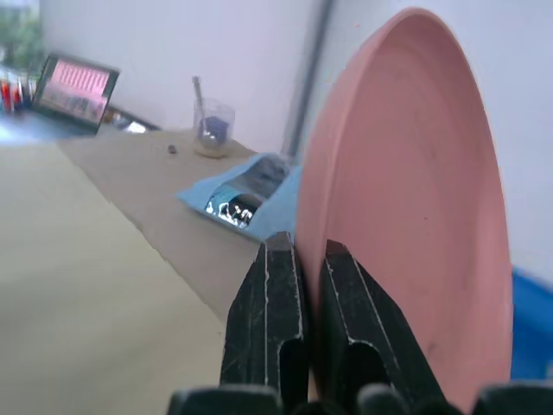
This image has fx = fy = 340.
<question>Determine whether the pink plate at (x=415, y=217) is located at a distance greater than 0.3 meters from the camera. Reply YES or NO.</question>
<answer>NO</answer>
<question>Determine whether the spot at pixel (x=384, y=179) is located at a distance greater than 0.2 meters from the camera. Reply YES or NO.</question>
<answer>NO</answer>
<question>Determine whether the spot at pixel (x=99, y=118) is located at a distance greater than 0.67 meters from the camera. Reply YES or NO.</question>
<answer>YES</answer>
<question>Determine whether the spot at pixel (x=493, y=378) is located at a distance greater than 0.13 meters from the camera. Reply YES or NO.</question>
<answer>YES</answer>
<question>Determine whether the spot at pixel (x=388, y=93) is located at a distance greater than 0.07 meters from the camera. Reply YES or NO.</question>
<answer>YES</answer>
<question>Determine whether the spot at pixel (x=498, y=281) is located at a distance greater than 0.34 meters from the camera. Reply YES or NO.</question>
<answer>NO</answer>
